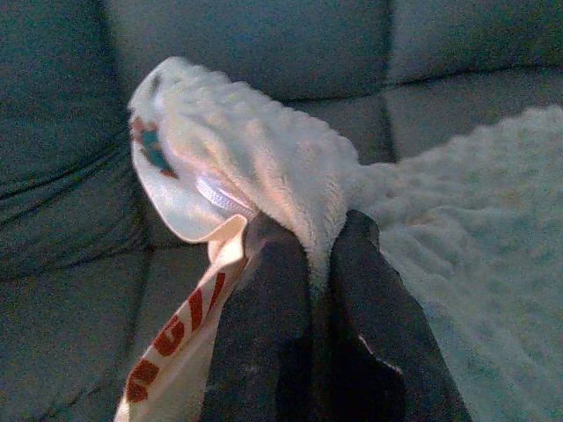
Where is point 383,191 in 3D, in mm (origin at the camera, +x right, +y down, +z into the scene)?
(34, -7, 124)

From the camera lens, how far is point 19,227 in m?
0.63

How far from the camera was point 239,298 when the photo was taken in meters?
0.07

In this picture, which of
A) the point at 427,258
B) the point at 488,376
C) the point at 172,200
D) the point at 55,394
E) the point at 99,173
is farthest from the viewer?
the point at 99,173

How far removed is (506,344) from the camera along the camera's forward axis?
89 mm

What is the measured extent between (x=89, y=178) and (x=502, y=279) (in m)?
0.70

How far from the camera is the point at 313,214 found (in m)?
0.08

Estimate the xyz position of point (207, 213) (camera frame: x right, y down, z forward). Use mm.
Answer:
(-28, 1, 129)

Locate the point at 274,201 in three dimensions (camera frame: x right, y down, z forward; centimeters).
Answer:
(-0.2, -0.2, 8.5)

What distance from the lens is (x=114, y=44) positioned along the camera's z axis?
599 mm

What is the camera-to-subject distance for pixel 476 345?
0.277ft

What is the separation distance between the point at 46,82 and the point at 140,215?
0.28 m

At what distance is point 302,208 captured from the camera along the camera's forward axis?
0.08 m

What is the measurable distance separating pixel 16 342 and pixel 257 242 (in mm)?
586

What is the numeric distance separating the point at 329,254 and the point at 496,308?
59 millimetres

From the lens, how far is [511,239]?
0.393 ft

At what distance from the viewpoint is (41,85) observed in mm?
571

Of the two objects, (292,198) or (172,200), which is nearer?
(292,198)

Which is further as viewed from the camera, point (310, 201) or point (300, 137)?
point (300, 137)

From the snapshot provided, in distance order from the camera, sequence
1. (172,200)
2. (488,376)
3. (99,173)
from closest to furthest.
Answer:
(488,376) → (172,200) → (99,173)

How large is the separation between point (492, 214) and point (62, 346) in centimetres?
55.9

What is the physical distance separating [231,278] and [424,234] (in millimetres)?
64

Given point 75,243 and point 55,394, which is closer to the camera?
point 55,394
